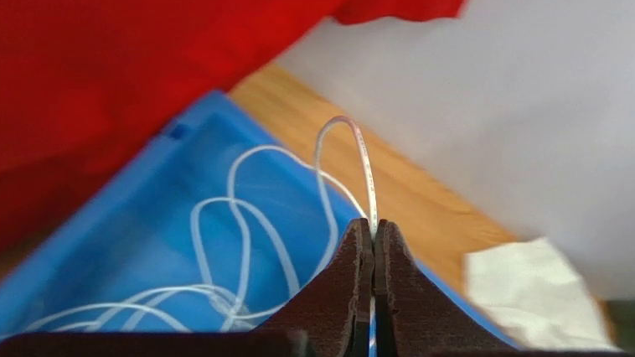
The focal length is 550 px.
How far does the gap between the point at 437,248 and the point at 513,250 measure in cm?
8.0

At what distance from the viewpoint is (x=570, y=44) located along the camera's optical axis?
344mm

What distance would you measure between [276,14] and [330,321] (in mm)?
211

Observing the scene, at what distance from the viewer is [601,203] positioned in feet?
1.44

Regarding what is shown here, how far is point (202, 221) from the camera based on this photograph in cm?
39.7

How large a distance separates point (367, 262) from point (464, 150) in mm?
372

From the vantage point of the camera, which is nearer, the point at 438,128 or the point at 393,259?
the point at 393,259

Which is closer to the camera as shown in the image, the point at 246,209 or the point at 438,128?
the point at 246,209

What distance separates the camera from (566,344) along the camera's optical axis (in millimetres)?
430

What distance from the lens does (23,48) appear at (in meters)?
0.18

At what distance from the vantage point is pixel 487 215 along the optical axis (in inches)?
20.23

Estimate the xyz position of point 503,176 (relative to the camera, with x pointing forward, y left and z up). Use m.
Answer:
(0.464, -0.165, 0.002)

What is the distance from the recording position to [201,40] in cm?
26.4

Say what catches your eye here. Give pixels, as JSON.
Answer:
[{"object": "white cable", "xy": [359, 158]}]

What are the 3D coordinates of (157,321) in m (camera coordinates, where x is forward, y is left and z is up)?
(0.360, 0.100, -0.091)

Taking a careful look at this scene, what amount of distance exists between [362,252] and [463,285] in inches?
15.27

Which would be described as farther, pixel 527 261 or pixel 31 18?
pixel 527 261

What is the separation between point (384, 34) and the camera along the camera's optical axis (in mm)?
404
